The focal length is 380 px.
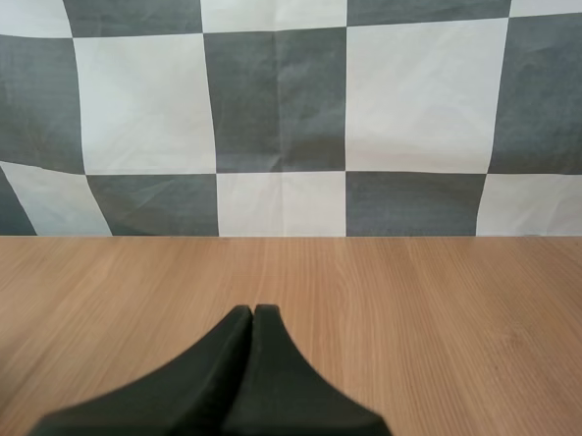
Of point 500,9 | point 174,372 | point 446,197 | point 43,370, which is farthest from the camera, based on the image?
point 446,197

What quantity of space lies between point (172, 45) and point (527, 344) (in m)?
0.451

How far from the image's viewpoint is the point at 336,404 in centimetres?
6.0

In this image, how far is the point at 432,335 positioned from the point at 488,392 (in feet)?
0.197

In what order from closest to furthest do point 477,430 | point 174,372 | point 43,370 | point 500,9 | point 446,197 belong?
point 174,372, point 477,430, point 43,370, point 500,9, point 446,197

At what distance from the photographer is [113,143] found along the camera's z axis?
1.501ft

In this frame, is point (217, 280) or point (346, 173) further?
point (346, 173)

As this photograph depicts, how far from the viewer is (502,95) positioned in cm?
38.3

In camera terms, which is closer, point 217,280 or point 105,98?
point 217,280

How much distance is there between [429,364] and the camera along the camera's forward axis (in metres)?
0.286

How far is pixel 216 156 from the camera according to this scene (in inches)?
17.99

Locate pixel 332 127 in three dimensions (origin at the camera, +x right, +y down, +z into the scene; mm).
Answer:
(47, -103, 430)

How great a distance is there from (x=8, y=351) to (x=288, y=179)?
1.025 ft

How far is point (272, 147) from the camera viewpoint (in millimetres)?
449

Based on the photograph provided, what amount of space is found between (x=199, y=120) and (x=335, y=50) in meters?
0.172

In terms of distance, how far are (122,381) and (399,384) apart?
20.5 cm

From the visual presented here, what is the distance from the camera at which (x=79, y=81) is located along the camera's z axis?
44.3cm

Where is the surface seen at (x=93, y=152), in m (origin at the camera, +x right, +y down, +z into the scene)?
(-0.238, -0.079, 0.460)

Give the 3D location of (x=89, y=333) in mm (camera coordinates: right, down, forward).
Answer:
(-175, 100, 331)

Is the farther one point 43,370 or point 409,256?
point 409,256

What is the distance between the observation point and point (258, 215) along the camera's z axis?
0.469 m

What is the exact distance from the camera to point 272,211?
46.7 cm

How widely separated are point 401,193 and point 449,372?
0.217 m
